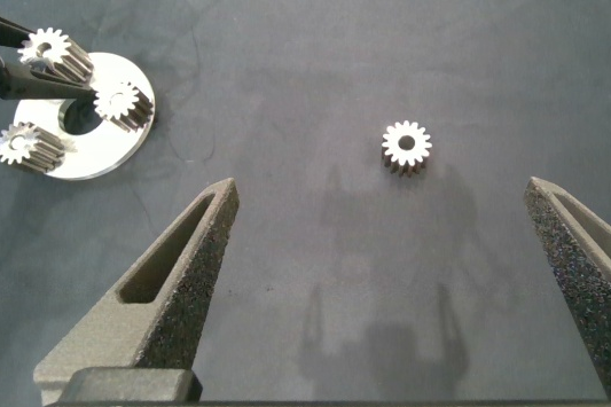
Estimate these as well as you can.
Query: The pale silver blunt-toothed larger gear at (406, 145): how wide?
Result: Around 4.0 centimeters, I'd say.
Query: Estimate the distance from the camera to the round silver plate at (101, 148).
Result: Its depth is about 35.2 centimeters.
